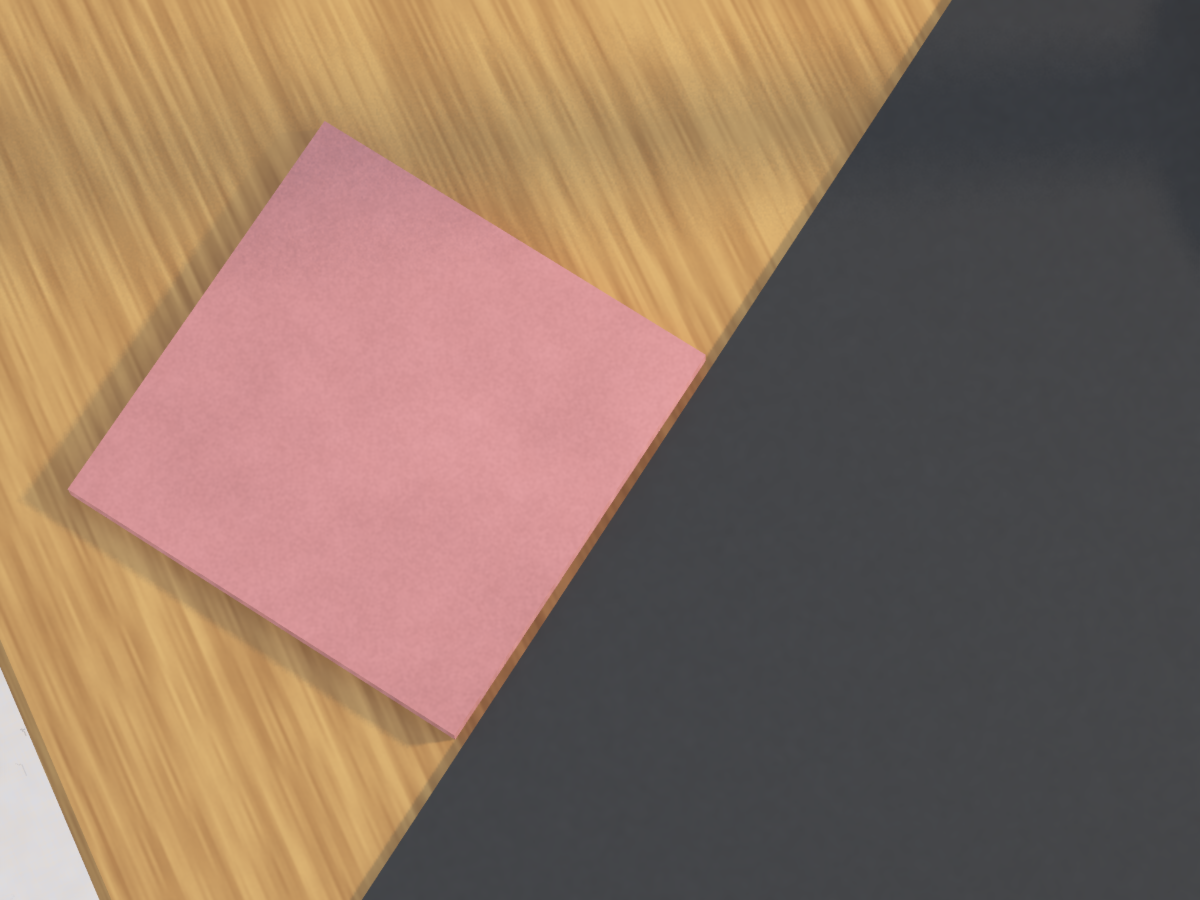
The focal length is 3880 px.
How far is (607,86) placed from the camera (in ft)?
2.276

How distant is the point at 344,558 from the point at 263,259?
5.6 cm

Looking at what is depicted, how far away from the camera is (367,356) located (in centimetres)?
67.7

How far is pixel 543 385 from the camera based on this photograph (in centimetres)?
67.5

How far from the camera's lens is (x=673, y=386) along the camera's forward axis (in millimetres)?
675

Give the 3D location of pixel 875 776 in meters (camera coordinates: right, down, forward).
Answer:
(0.047, 0.056, 0.661)

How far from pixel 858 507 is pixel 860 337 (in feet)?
0.101

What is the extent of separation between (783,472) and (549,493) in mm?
41

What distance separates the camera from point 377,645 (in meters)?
0.664

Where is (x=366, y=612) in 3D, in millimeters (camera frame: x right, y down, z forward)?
(-40, 28, 665)

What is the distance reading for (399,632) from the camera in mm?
664

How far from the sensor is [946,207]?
686mm

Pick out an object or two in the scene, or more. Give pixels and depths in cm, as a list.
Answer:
- tile [388, 428]: 67.3 cm

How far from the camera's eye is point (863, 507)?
26.48 inches

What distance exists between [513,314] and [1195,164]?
12.4cm
